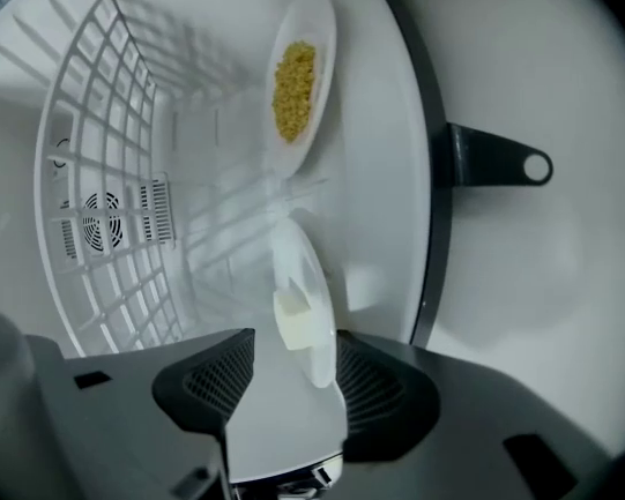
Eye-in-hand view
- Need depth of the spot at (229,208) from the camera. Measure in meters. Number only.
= 0.22
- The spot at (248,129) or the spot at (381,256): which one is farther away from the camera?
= spot at (248,129)
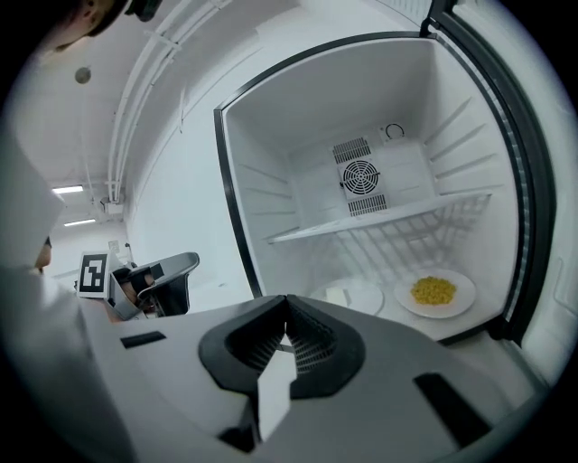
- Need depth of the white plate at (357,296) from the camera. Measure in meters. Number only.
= 0.26
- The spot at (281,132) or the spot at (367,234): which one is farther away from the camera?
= spot at (367,234)
